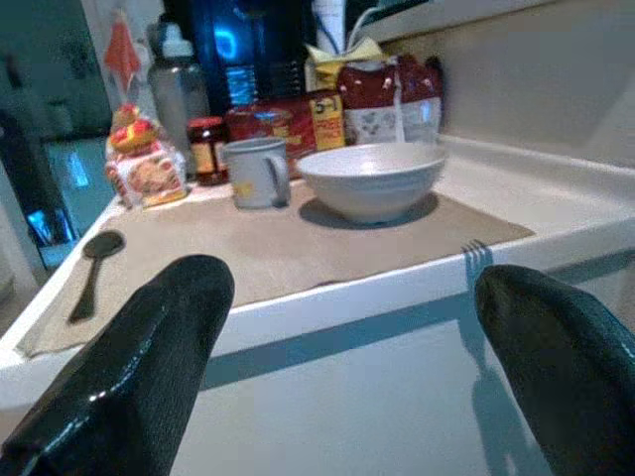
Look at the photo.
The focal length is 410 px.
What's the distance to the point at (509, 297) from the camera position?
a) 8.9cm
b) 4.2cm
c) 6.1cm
a) 8.9cm
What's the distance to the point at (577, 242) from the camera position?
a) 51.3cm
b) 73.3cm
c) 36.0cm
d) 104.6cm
c) 36.0cm
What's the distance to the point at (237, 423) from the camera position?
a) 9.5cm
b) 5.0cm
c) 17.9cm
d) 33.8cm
d) 33.8cm
